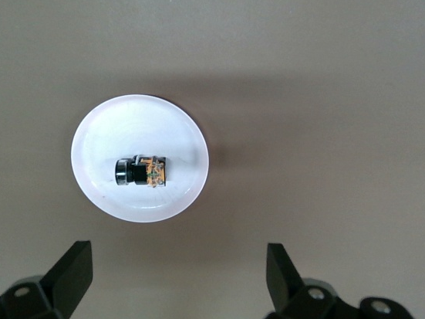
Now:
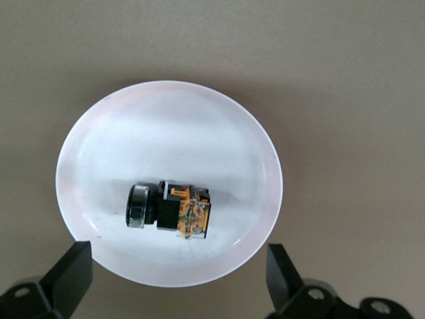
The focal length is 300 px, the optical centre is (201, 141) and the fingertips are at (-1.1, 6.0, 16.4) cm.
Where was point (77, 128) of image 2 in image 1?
[79, 130]
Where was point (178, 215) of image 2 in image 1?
[146, 173]
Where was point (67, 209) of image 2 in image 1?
[81, 181]
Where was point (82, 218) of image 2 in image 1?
[91, 185]
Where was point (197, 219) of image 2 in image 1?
[158, 175]
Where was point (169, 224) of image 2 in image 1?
[141, 179]
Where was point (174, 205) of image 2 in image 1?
[142, 167]
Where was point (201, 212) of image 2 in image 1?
[159, 169]
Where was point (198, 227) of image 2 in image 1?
[160, 179]
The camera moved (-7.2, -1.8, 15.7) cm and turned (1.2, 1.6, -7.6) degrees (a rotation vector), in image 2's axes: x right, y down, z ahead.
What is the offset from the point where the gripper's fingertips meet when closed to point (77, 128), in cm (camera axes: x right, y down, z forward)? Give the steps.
Same point in image 1: (79, 130)
Lens distortion: small
Corrected for the turn = (79, 130) rotated by (-1.2, -1.6, 7.6) degrees = (71, 119)
Shift in y = 119 - 128 = -9 px, too small to triangulate
Depth by eye ~ 23.1 cm
Right of the camera = (x - centre x) * depth / focal length = (77 - 201) * 23.1 / 300 = -9.5 cm
Down from the camera = (y - centre y) * depth / focal length = (128 - 141) * 23.1 / 300 = -1.0 cm
From the fingertips = (right, down, depth) - fingertips = (-9.5, -1.0, 23.1) - (-1.1, 6.0, 16.4) = (-8.4, -7.0, 6.7) cm
Is that point where the fingertips would close? no
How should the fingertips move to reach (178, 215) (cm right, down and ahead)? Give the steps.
Same point in image 1: (146, 173)
Lens distortion: small
Corrected for the turn = (146, 173) rotated by (-1.2, -1.6, 7.6) degrees = (133, 171)
Shift in x = 133 - 178 = -45 px
Pixels from centre = 133 - 201 = -68 px
Depth = (focal length * move right - pixels from centre * move ahead) / shift = (300 * (-7.2) - (-68) * 15.7) / (-45) = (-2160 - (-1067.6)) / (-45) = -1092.4 / (-45) = 24.3 cm
Right of the camera = (x - centre x) * depth / focal length = (178 - 201) * 24.3 / 300 = -1.9 cm
Down from the camera = (y - centre y) * depth / focal length = (215 - 141) * 24.3 / 300 = 6.0 cm
From the fingertips = (right, down, depth) - fingertips = (-1.9, 6.0, 24.3) - (-1.1, 6.0, 16.4) = (-0.8, 0.0, 7.9) cm
Is that point where the fingertips would close? no
